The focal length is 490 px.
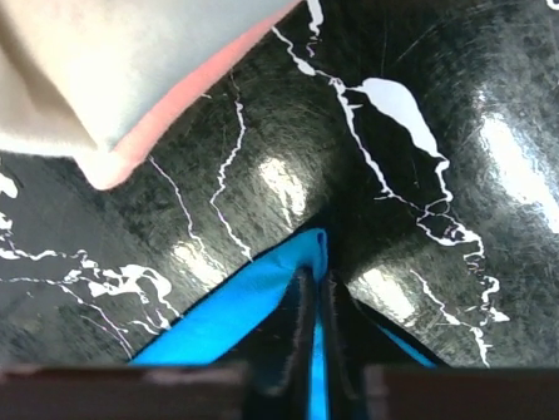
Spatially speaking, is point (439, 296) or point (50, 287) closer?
point (439, 296)

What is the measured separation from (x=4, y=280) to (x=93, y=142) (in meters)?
0.121

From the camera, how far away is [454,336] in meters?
0.150

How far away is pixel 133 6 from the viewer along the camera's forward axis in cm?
7.0

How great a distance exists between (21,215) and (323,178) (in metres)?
0.101

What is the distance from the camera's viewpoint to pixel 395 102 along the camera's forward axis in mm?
120

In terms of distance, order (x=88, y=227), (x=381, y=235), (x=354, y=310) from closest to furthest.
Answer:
(x=354, y=310)
(x=381, y=235)
(x=88, y=227)

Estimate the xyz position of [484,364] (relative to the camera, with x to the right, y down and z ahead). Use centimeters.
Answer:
(6.6, 5.0, 15.3)

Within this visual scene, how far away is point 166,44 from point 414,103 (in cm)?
6.7

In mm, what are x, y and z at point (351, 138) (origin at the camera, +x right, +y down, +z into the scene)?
(19, -19, 127)

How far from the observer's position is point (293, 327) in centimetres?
9.7

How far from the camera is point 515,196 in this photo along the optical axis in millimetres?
124

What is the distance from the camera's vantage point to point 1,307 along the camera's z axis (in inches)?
7.48

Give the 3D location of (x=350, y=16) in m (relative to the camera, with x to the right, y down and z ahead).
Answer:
(0.017, -0.045, 0.113)

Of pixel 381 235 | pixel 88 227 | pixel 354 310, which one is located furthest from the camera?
pixel 88 227

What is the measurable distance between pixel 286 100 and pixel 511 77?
2.16 inches

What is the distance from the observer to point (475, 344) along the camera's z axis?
149mm

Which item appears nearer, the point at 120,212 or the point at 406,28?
the point at 406,28

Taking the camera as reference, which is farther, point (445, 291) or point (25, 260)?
point (25, 260)

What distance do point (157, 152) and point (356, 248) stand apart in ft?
0.208

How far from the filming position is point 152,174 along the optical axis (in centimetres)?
14.7

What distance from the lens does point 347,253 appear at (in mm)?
144
